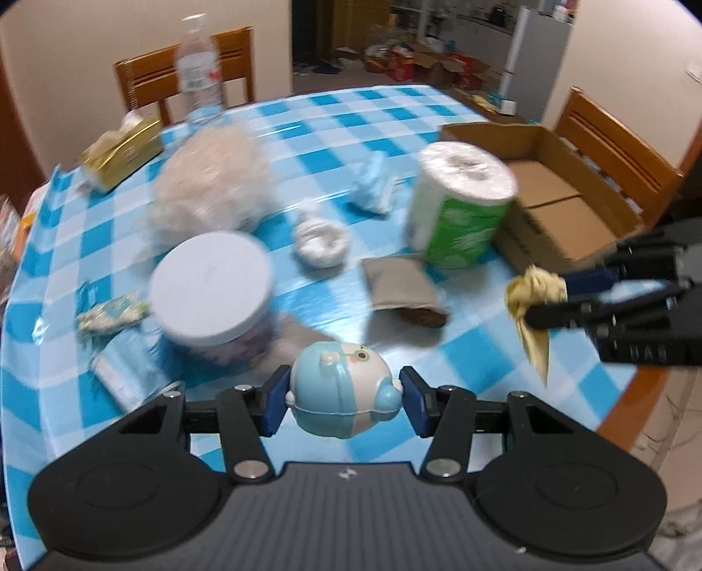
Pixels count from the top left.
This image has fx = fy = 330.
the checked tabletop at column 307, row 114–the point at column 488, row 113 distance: 1.60 metres
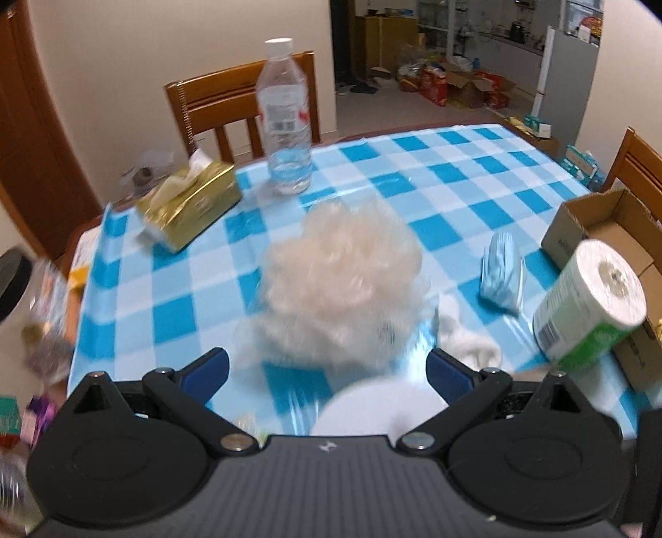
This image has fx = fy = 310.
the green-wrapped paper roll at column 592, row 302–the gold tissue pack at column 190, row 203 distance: 0.46 metres
